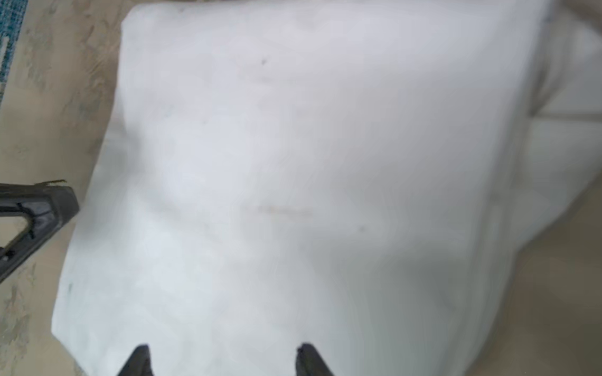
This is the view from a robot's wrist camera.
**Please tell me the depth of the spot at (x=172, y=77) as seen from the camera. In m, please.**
0.199 meters.

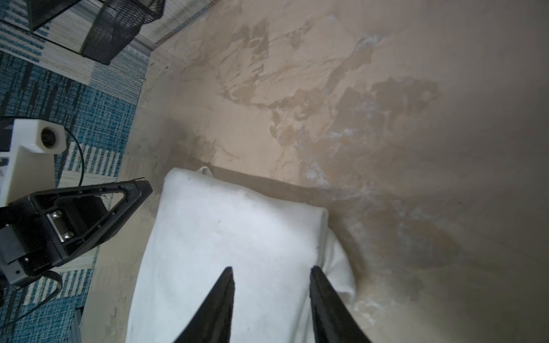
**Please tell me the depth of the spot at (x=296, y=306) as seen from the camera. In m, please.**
0.125 meters.

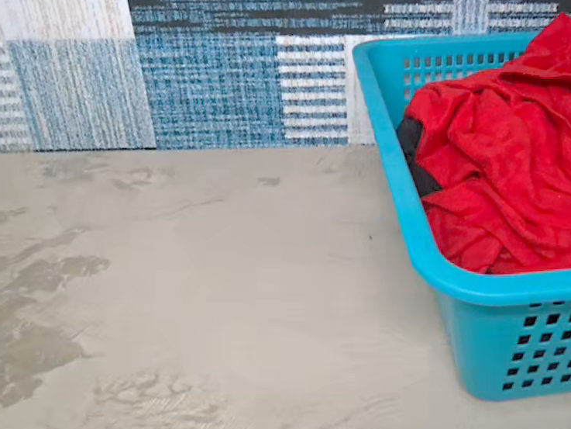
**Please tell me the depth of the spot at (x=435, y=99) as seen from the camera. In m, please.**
0.358 meters.

